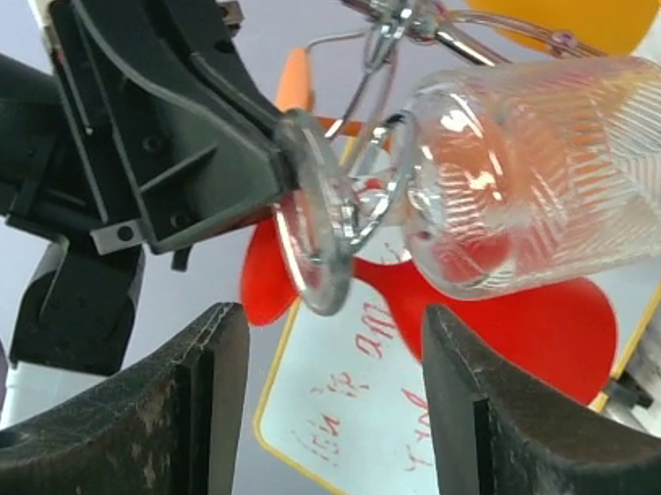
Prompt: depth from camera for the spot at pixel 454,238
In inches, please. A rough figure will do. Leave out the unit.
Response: 7

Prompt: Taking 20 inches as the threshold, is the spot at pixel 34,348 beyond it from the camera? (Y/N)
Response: N

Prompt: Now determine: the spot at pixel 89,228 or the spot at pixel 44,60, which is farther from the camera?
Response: spot at pixel 44,60

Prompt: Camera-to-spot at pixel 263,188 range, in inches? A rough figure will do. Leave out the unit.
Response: 7

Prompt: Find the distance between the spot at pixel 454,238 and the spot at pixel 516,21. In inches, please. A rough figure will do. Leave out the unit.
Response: 6

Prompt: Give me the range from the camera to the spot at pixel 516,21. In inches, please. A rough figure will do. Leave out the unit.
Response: 11

